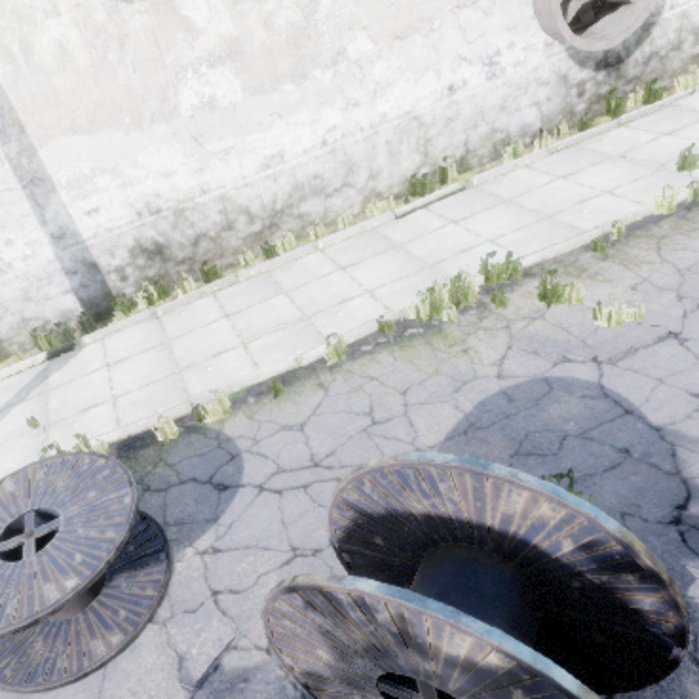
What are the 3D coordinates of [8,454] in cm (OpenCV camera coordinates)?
(-458, 142, 754)

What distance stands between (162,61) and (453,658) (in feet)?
30.3

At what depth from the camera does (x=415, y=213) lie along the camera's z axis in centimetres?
1115

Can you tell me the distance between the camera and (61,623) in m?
5.12

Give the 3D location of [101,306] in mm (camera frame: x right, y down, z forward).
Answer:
(-4363, -721, 10327)

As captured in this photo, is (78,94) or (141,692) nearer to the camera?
(141,692)

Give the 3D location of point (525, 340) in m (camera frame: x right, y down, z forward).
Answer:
(1.96, -0.05, 7.32)

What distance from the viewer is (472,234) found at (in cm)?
1000

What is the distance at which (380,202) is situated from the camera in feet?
36.7

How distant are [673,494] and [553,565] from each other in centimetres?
253

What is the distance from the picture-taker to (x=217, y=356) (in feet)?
28.2

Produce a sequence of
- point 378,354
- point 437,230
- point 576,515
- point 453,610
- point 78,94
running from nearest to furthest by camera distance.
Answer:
point 453,610
point 576,515
point 378,354
point 78,94
point 437,230

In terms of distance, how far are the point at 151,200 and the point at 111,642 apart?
7216mm

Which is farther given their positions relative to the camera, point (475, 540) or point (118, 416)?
point (118, 416)

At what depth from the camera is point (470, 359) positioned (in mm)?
7337

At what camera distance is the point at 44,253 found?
9575 millimetres

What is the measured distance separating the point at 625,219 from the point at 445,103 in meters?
3.98

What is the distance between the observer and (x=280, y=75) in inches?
395

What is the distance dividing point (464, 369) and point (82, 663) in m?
4.99

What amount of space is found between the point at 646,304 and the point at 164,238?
7.21 metres

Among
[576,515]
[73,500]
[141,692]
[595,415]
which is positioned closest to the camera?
[576,515]

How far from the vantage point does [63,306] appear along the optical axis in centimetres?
1005

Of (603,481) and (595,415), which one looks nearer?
(603,481)
